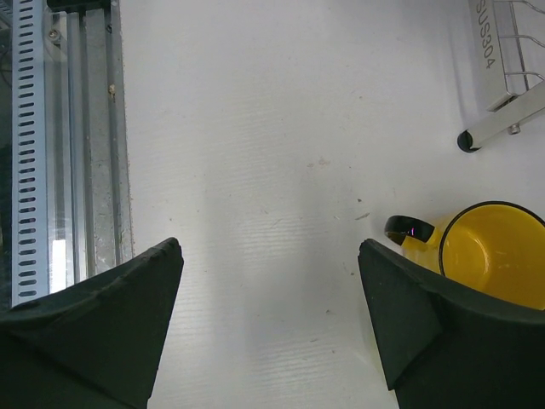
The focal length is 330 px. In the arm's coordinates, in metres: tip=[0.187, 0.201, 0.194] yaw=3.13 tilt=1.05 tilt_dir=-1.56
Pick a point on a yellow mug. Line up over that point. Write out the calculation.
Yellow mug: at (498, 256)
Spot straight below the gripper: (279, 256)
Gap right in the image ~ 0.199 m
Gap up in the image ~ -0.001 m
Image right, in the arm's axes = (cos(yaw), sin(yaw)) = (cos(3.13), sin(3.13)) = (-1.000, 0.012)
Image up, in the arm's axes = (-sin(yaw), cos(yaw)) = (-0.012, -1.000)
Move = gap right * image right + gap up * image up = 0.199 * (-1.000, 0.012) + (-0.001) * (-0.012, -1.000) = (-0.199, 0.003) m
Target = tip + move = (0.187, 0.201) + (-0.199, 0.003) = (-0.012, 0.204) m
Distance to move = sqrt((-0.199)**2 + 0.003**2) = 0.199 m
Lined up already (within 0.02 m)? 0.199 >= 0.02, so no
